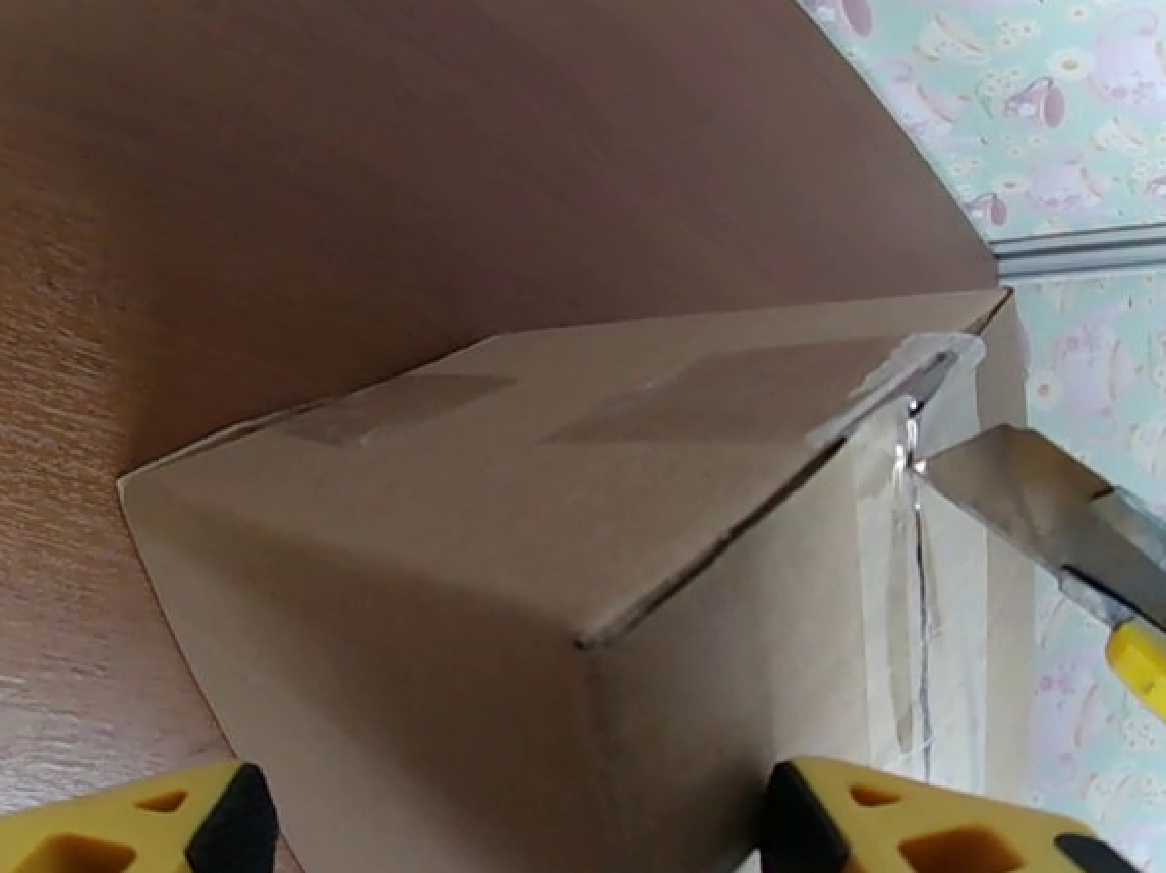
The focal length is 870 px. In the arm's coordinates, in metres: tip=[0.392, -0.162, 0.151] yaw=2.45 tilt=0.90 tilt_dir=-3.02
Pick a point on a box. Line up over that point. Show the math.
Box: pixel (517, 603)
Where the gripper would land: (542, 792)
Error right in the picture ≈ -0.008 m
Error up in the picture ≈ 0.023 m
Picture right, in the arm's axes = (cos(yaw), sin(yaw)) = (cos(2.45), sin(2.45)) = (-0.770, 0.638)
Picture up, in the arm's axes = (-sin(yaw), cos(yaw)) = (-0.638, -0.770)
Move = error right × picture right + error up × picture up = -0.008 × (-0.770, 0.638) + 0.023 × (-0.638, -0.770) = (-0.009, -0.023) m
New position = tip + move = (0.392, -0.162) + (-0.009, -0.023) = (0.383, -0.185) m
Distance to move = √((-0.009)² + (-0.023)²) = 0.025 m
Lined up before the move (within 0.02 m)? 0.025 ≥ 0.02, so no
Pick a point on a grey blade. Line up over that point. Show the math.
Grey blade: pixel (1093, 534)
Where the gripper would land: (542, 792)
Error right in the picture ≈ 0.056 m
Error up in the picture ≈ 0.027 m
Picture right, in the arm's axes = (cos(yaw), sin(yaw)) = (cos(2.45), sin(2.45)) = (-0.770, 0.638)
Picture up, in the arm's axes = (-sin(yaw), cos(yaw)) = (-0.638, -0.770)
Move = error right × picture right + error up × picture up = 0.056 × (-0.770, 0.638) + 0.027 × (-0.638, -0.770) = (-0.060, 0.015) m
New position = tip + move = (0.392, -0.162) + (-0.060, 0.015) = (0.332, -0.147) m
Distance to move = √((-0.060)² + 0.015²) = 0.062 m
Lined up before the move (within 0.02 m)? 0.062 ≥ 0.02, so no
